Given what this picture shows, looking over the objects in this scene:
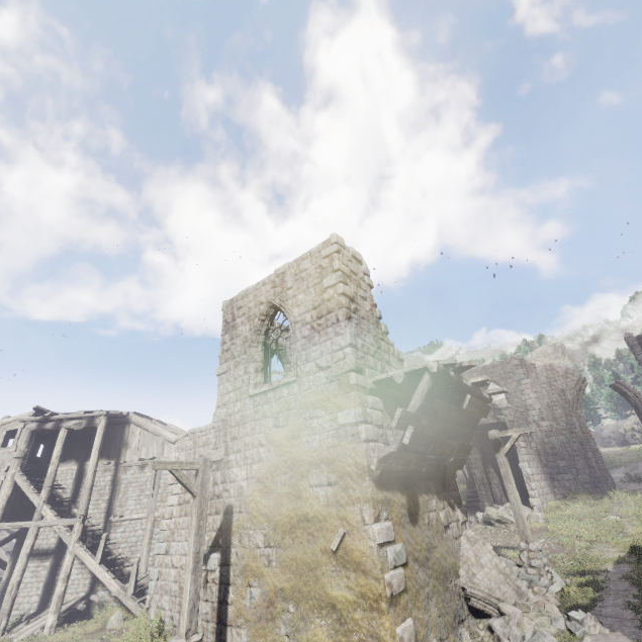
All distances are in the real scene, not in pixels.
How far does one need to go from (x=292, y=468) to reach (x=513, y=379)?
993 inches

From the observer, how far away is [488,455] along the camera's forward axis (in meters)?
25.4

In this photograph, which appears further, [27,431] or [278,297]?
[27,431]

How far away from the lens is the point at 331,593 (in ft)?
22.8

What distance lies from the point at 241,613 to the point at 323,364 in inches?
259

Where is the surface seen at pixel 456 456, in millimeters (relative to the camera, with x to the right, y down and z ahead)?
(4473, 4492, 10660)

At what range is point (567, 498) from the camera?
73.1ft

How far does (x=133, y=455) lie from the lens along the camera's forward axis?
20.2 m

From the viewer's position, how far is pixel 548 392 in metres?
25.7

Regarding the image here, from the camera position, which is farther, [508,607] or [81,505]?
[81,505]

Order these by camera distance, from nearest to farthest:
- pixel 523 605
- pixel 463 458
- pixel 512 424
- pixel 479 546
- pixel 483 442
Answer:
pixel 523 605, pixel 479 546, pixel 463 458, pixel 512 424, pixel 483 442

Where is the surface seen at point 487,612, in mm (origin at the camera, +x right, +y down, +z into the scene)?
(4402, 7697, 8518)

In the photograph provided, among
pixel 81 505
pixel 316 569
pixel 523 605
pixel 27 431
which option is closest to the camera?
pixel 316 569

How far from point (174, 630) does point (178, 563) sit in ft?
6.14

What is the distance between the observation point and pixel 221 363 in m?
12.5

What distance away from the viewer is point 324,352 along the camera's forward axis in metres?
9.36

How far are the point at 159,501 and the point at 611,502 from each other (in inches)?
1032

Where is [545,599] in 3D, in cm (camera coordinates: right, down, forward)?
(586, 728, 843)

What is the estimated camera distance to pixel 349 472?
7606 millimetres

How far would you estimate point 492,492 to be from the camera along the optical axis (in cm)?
2425

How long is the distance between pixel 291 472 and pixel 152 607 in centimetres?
952

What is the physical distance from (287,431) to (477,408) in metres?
6.10

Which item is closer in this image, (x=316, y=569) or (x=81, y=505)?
(x=316, y=569)
